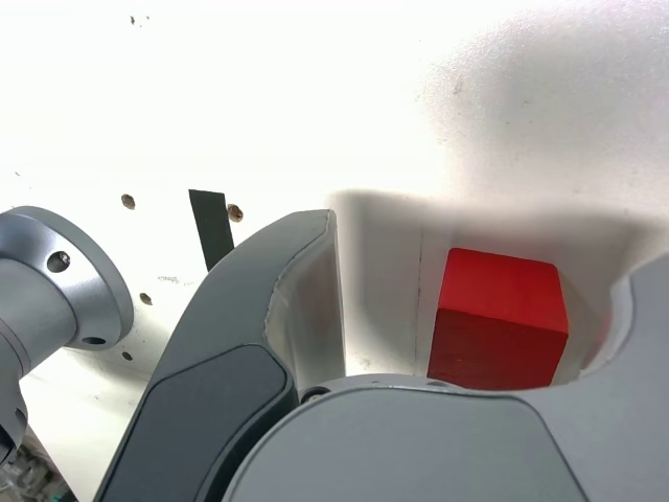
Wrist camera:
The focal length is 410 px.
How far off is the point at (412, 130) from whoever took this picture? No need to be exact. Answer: Approx. 6 in
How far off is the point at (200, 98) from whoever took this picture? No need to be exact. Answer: Approx. 7 in
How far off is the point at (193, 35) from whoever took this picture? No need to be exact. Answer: Approx. 6 in
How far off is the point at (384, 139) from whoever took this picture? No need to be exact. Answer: Approx. 6 in
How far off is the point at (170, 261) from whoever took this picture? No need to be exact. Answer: Approx. 9 in
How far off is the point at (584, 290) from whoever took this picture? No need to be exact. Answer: Approx. 6 in
